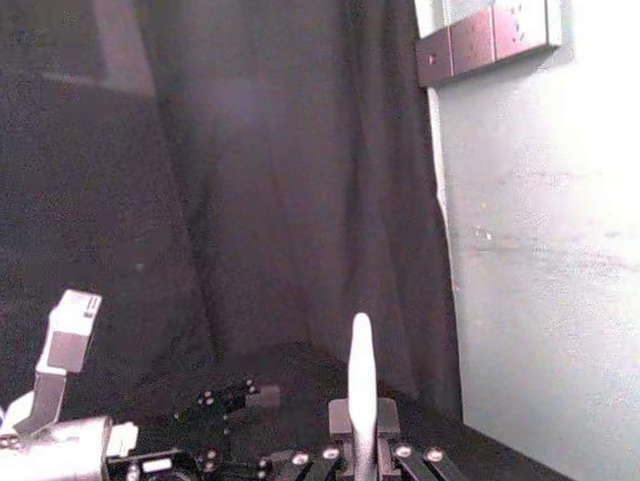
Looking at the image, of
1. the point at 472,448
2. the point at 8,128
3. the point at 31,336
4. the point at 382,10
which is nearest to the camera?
the point at 472,448

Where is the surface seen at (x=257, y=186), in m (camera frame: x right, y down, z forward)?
(-0.119, -0.103, 0.854)

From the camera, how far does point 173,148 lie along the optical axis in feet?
2.59

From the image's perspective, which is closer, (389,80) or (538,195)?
(538,195)

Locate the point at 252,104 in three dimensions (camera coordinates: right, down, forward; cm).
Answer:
(-12.3, -25.0, 82.7)

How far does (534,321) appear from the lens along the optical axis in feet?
2.55

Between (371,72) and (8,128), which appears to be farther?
(371,72)

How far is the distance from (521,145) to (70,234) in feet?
2.53

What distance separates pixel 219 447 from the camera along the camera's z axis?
37.4 cm

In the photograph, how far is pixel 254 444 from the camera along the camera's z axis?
57.1 centimetres

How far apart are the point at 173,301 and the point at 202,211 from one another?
17.6 centimetres

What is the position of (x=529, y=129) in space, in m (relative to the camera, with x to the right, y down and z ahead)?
(0.347, -0.183, 0.726)

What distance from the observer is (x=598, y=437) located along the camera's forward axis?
0.71 m

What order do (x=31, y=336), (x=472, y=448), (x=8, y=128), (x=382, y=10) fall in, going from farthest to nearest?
(x=382, y=10) > (x=31, y=336) > (x=8, y=128) > (x=472, y=448)

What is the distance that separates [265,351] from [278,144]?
0.41 metres

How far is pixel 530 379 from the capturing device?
80.5cm

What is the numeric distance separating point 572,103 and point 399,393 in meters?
0.51

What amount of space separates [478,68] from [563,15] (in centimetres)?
14.3

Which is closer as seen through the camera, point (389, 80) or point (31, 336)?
point (31, 336)

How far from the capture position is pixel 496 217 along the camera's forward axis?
2.657 feet

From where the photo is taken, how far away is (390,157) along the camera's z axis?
887mm

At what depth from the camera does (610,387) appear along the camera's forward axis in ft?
2.24

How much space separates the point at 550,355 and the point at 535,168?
32.8 cm
